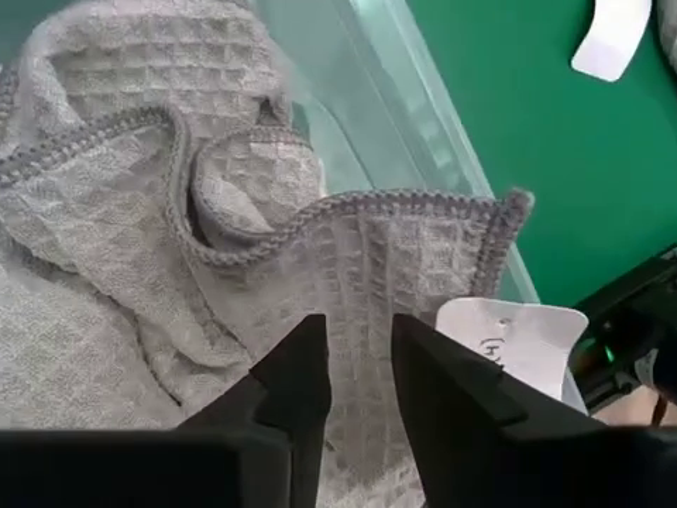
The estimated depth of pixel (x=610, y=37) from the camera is 26.2 cm.
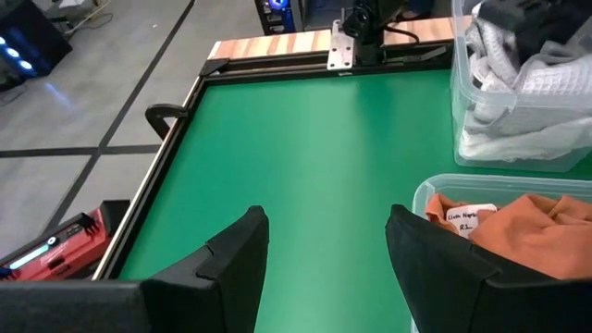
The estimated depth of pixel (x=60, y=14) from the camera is 341.5 cm.
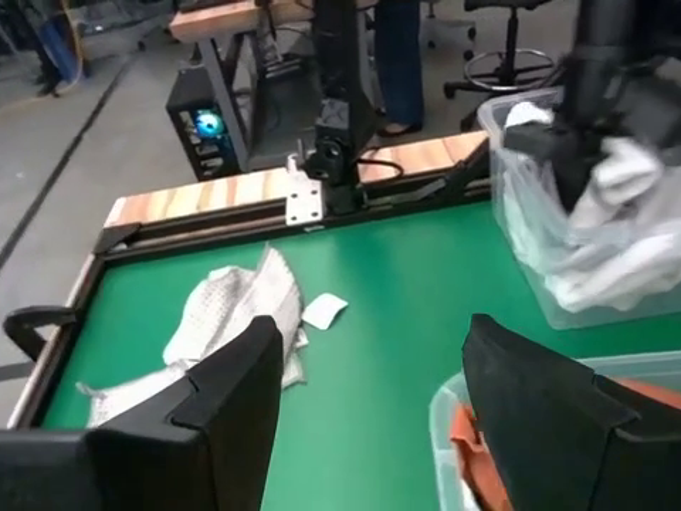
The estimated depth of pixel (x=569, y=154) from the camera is 38.0 cm.
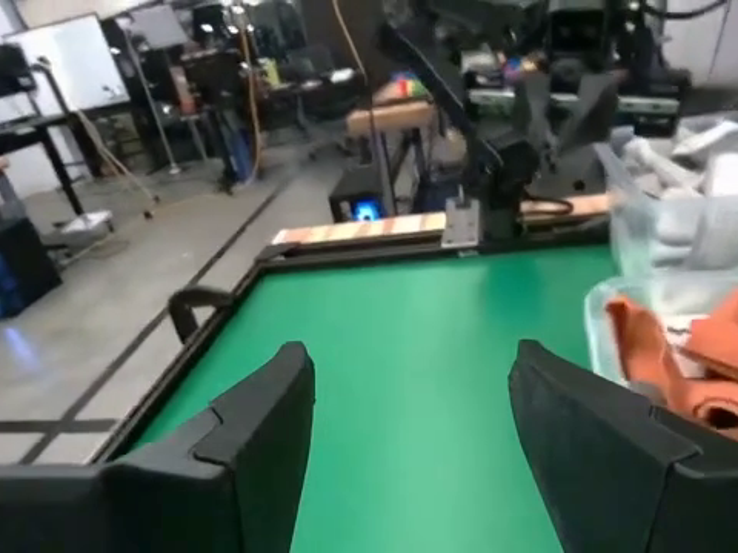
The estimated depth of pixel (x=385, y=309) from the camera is 62.2 cm.
